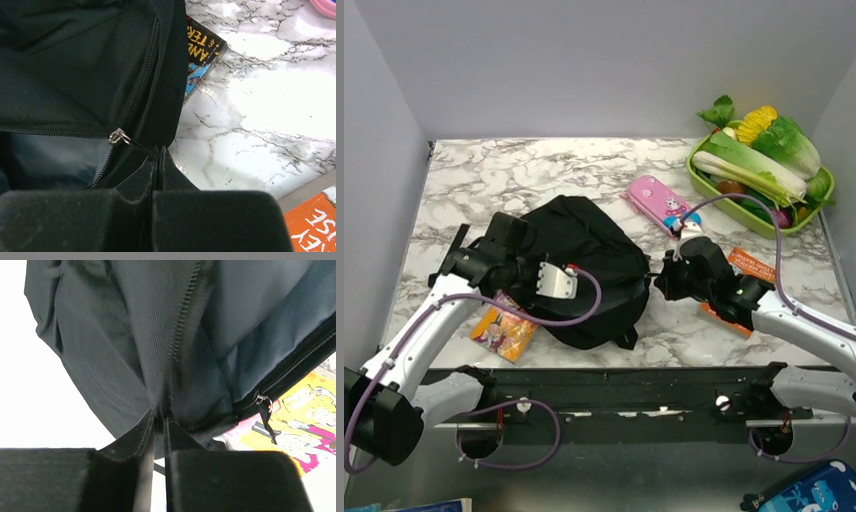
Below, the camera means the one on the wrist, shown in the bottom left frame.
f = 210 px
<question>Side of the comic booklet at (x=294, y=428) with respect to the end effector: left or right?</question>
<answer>In the photo, the comic booklet at (x=294, y=428) is found to the right of the gripper.</answer>
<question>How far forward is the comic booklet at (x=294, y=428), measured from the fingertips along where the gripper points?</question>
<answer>Along the tool axis, the comic booklet at (x=294, y=428) sits beyond the tool tip by 0.029m.</answer>
